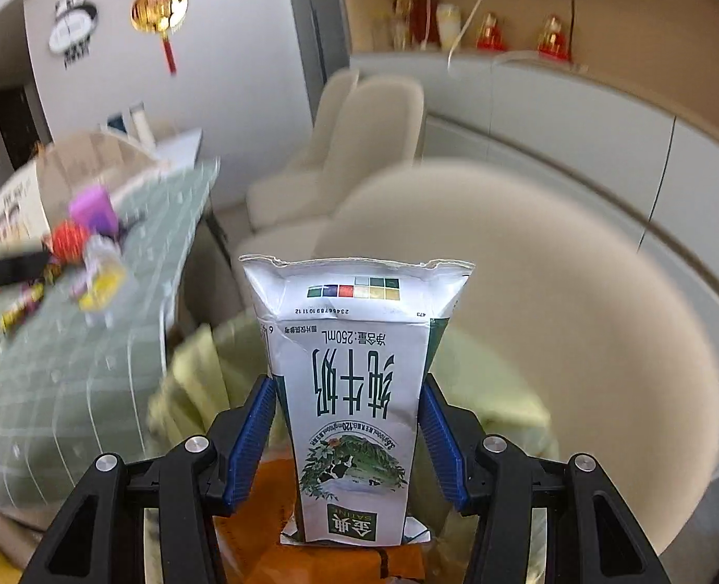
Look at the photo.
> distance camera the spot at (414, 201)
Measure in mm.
218 mm.
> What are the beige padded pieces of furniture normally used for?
Sitting on
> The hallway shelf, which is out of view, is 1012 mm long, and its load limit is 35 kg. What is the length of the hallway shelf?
The hallway shelf is 1012 mm long.
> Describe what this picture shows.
A black gripper with blue pads holds a white and green carton above a lined bin, with beige chairs and a table covered by a checked cloth in the background.
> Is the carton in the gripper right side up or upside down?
The carton is upside down, since its printing is inverted.
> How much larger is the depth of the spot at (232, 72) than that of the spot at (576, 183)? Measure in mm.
1121 mm.
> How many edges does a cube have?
Twelve edges
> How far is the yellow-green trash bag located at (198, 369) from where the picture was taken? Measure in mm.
151 mm.
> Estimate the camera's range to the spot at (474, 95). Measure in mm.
618 mm.
